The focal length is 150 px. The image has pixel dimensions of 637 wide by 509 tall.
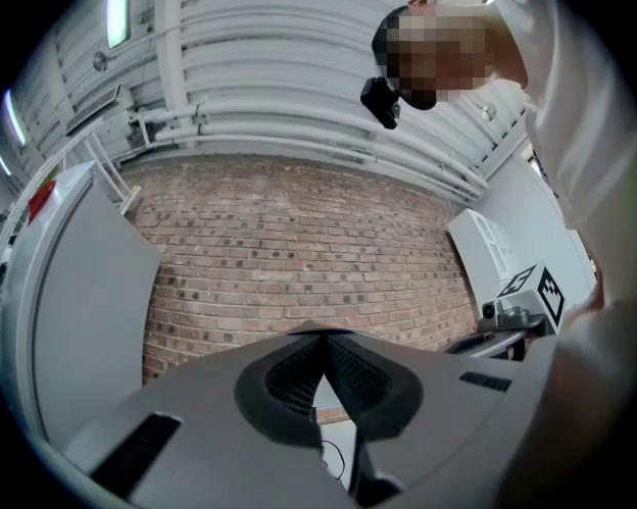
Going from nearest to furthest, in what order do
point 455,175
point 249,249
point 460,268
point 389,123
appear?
point 389,123 → point 249,249 → point 460,268 → point 455,175

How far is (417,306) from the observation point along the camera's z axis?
0.817 meters

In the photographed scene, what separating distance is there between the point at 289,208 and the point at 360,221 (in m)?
0.490

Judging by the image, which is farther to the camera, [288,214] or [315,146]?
[315,146]

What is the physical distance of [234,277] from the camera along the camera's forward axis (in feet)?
2.256

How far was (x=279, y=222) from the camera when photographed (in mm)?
885

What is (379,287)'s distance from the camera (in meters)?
0.828

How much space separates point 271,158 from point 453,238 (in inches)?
69.48

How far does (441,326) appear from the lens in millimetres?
784

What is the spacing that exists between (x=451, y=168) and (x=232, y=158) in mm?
2297

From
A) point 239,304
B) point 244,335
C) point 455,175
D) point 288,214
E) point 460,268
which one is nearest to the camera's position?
point 244,335

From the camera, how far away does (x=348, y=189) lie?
1179 mm

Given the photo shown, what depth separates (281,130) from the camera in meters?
0.974

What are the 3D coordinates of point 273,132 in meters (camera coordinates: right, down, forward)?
(-0.351, -0.944, 0.978)

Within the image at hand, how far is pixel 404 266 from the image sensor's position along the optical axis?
935mm

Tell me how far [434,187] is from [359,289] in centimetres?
178.0

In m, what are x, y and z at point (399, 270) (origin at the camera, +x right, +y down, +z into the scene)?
(0.516, 0.104, 0.909)

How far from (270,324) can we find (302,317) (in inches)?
5.91

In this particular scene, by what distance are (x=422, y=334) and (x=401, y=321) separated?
0.171 metres

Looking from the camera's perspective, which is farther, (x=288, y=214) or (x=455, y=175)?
(x=455, y=175)

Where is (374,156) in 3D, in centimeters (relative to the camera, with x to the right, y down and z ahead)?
(51.1, -90.7, 123.4)

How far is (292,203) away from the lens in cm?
97.7
